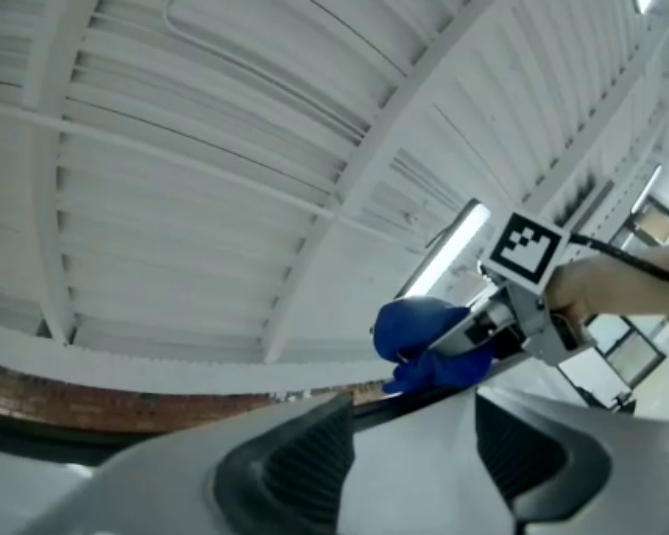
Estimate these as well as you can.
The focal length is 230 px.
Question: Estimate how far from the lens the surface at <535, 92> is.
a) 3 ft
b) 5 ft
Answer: a) 3 ft

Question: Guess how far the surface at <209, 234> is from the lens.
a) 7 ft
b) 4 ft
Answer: b) 4 ft

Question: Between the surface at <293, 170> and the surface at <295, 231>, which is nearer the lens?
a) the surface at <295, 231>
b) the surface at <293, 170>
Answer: b) the surface at <293, 170>

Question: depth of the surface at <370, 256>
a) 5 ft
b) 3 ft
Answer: a) 5 ft

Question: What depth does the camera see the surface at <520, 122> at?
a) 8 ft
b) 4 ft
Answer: b) 4 ft

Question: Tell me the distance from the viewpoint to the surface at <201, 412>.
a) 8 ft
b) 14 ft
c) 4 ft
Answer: c) 4 ft

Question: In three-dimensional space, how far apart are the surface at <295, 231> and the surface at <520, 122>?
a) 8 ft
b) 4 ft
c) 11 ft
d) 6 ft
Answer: d) 6 ft

